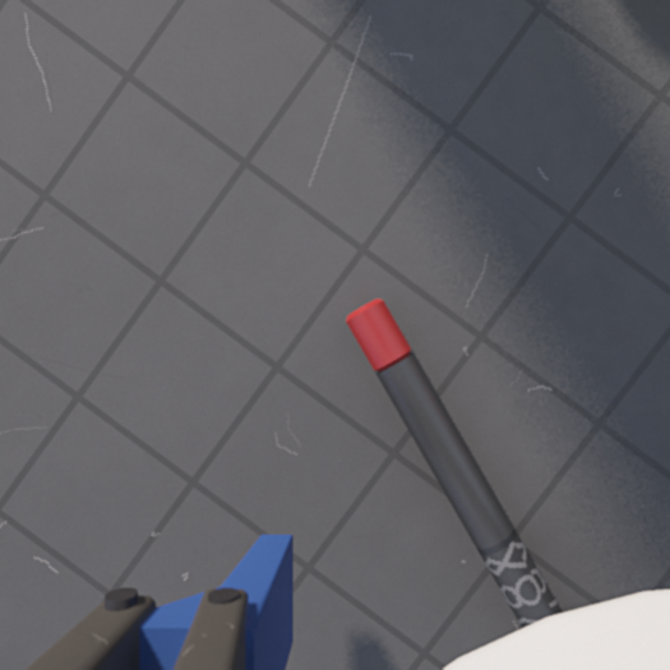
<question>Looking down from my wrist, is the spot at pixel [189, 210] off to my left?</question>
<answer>Yes</answer>
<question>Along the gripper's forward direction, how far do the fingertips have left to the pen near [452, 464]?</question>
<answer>9 millimetres</answer>
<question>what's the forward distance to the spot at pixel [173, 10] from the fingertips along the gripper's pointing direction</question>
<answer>19 millimetres</answer>
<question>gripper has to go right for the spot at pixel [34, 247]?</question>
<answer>No</answer>
